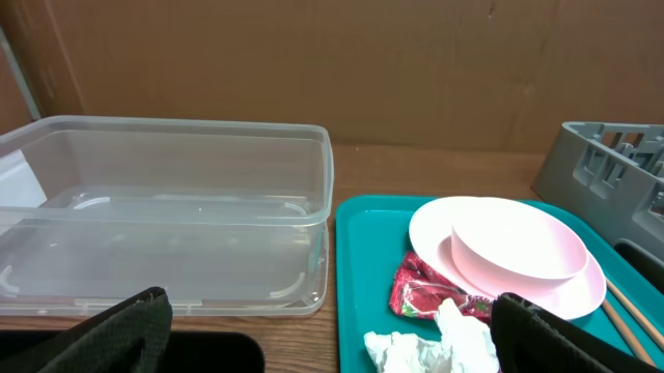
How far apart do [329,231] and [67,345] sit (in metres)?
0.33

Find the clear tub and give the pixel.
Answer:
(166, 207)

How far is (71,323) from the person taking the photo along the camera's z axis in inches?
10.58

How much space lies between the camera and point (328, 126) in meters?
0.60

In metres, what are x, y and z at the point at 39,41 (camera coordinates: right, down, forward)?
(-0.481, -0.239, 0.548)

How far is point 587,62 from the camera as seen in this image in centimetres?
53.8

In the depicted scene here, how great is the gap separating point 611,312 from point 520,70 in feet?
1.30

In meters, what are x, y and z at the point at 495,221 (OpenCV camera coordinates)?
(0.159, 0.033, 0.329)

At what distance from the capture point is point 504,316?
0.09 metres

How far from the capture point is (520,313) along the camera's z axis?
0.271ft

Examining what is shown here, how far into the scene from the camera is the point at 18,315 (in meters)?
0.27

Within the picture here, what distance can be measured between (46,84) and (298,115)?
444 millimetres

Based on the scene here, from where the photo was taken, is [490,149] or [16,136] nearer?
[16,136]

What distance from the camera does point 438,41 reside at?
530 mm

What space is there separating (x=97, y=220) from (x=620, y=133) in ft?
2.08

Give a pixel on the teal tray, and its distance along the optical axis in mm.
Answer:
(375, 238), 379 mm

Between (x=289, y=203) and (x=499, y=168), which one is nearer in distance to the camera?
(x=289, y=203)

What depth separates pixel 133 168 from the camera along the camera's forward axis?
403 millimetres

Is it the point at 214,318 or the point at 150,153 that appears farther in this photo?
the point at 150,153
